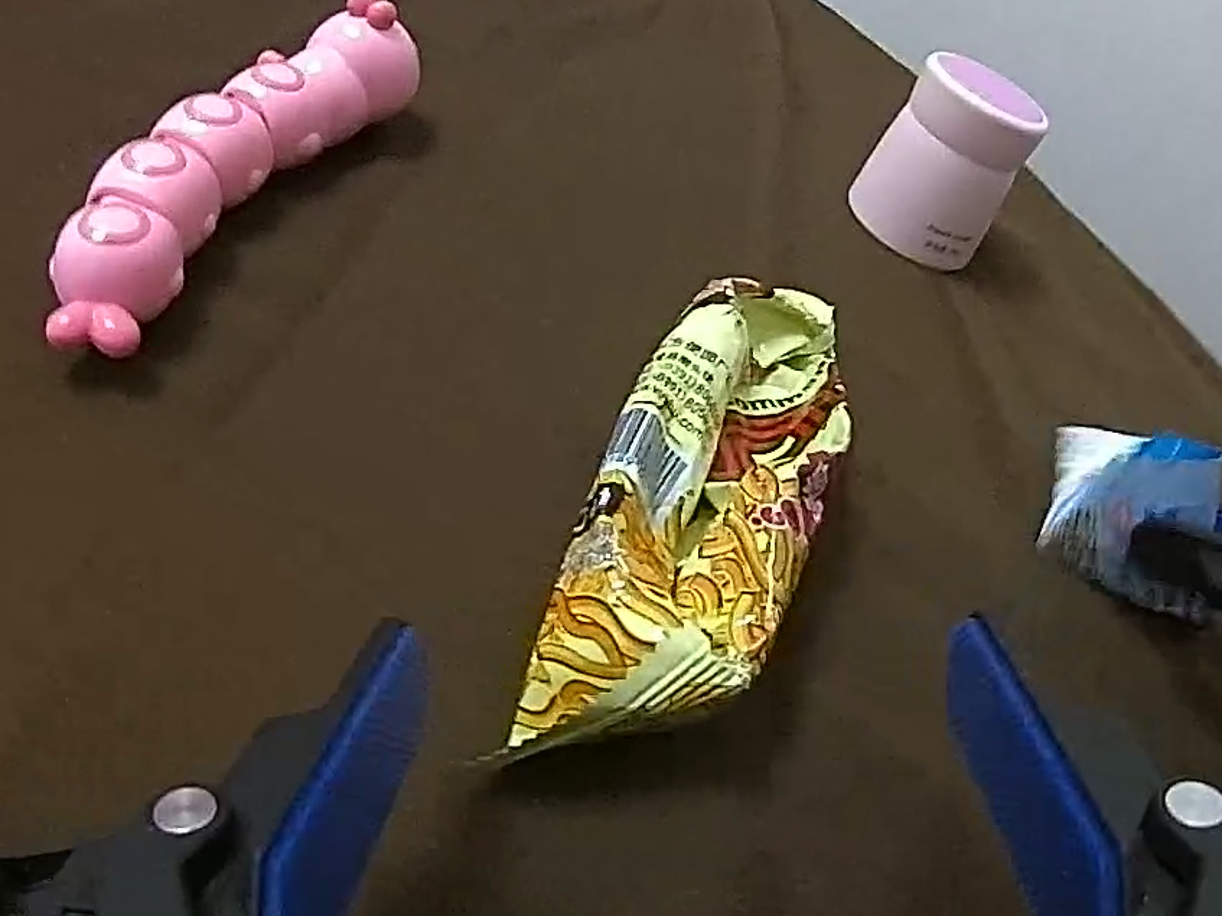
Moving the pink cylindrical jar and the pink caterpillar toy only sideways so that one eclipses the other as seen from the camera, which gets eclipsed, the pink cylindrical jar or the pink caterpillar toy?
Answer:
the pink cylindrical jar
Moving the pink caterpillar toy the least distance sideways to touch a side border, which border, left or right, would it touch?
Answer:
left
If the pink cylindrical jar and the pink caterpillar toy swapped places, would the pink cylindrical jar look bigger to the camera afterward?
Answer:
yes
Sweeping the gripper from the image's right edge toward its left edge, which object does it meet first, the crumpled yellow snack wrapper or the pink cylindrical jar?
Answer:
the pink cylindrical jar
Horizontally speaking, is the crumpled yellow snack wrapper between the pink caterpillar toy and the right edge of the image?
Answer:
yes
